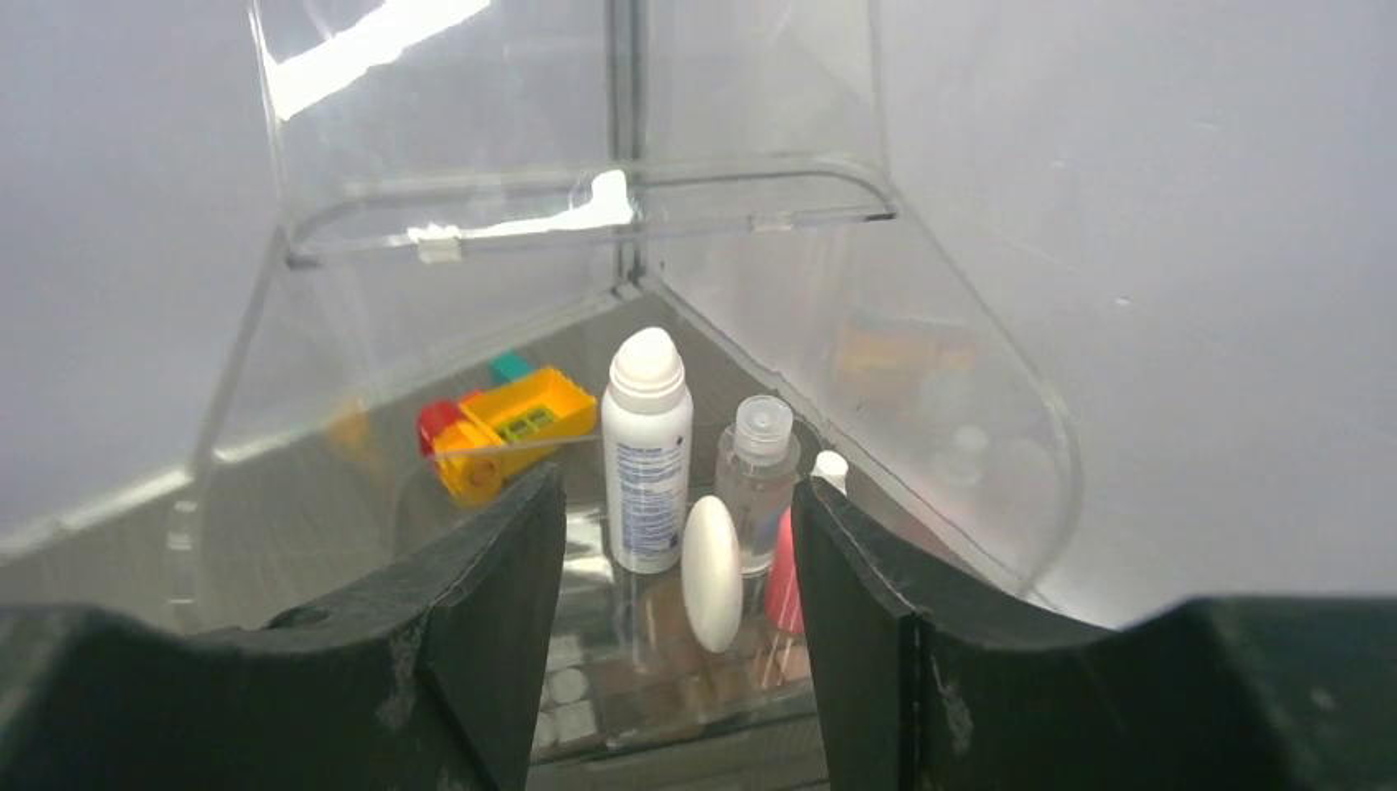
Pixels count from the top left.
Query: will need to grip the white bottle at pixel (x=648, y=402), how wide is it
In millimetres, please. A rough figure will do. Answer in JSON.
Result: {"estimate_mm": 40}
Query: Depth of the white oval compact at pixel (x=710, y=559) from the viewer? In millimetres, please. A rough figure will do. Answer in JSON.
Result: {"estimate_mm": 319}
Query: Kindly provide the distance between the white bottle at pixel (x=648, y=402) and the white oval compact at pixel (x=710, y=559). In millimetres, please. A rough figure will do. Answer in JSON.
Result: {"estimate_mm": 75}
